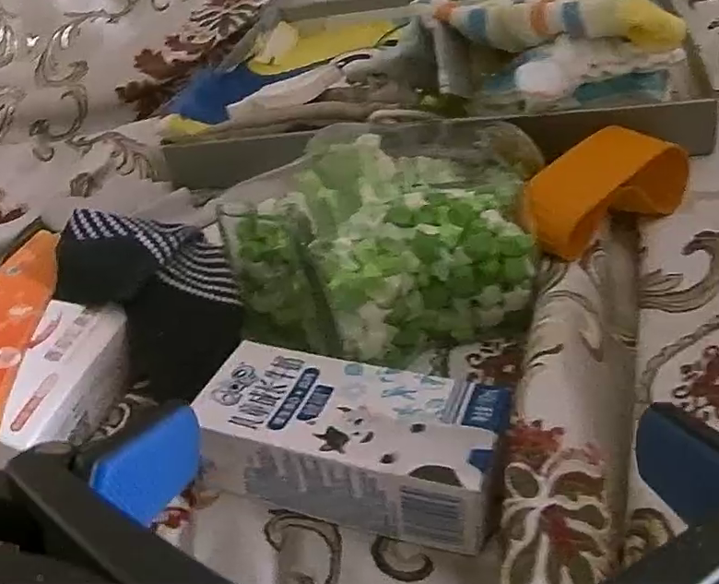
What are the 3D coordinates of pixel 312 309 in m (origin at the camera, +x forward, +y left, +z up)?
(0.294, 0.020, -0.008)

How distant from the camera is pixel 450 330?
0.306m

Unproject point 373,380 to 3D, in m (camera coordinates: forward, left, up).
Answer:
(0.259, -0.005, -0.034)

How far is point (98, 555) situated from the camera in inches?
2.61

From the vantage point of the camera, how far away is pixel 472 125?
36.7 cm

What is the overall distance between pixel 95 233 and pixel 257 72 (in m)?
0.315

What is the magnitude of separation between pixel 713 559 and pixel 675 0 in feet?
1.769

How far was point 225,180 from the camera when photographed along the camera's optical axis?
44.7cm

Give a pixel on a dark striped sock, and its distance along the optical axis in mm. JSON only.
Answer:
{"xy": [153, 262], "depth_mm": 291}

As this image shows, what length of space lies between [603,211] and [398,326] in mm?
111

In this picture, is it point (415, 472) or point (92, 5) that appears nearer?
point (415, 472)

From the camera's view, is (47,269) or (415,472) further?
(47,269)

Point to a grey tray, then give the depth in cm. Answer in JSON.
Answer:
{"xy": [701, 105], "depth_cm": 34.1}

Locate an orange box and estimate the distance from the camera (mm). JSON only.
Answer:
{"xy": [15, 340], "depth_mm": 264}

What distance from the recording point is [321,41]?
601 mm

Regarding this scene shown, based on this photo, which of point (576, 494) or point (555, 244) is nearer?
point (576, 494)

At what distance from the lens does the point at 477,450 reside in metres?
0.222

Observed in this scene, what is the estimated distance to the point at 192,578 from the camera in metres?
0.064

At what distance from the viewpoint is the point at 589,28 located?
33.3 cm

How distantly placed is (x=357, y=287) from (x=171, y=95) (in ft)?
1.300

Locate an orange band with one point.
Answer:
(605, 184)
